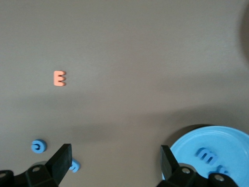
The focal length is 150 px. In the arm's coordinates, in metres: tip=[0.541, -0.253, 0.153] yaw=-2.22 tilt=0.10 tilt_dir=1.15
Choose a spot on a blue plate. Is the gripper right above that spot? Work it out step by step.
Blue plate: pixel (230, 140)
Spot straight below the gripper: (128, 116)
Error right in the picture ≈ 0.203 m
Error up in the picture ≈ -0.047 m
Picture right, in the arm's axes = (cos(yaw), sin(yaw)) = (cos(-2.22), sin(-2.22)) = (-0.605, -0.797)
Picture up, in the arm's axes = (-sin(yaw), cos(yaw)) = (0.797, -0.605)
Move = error right × picture right + error up × picture up = 0.203 × (-0.605, -0.797) + (-0.047) × (0.797, -0.605) = (-0.160, -0.133) m
Goal = tip + move = (0.541, -0.253) + (-0.160, -0.133) = (0.381, -0.386) m
Distance to move = √((-0.160)² + (-0.133)²) = 0.208 m
Lined up (within 0.02 m)? 0.208 ≥ 0.02, so no
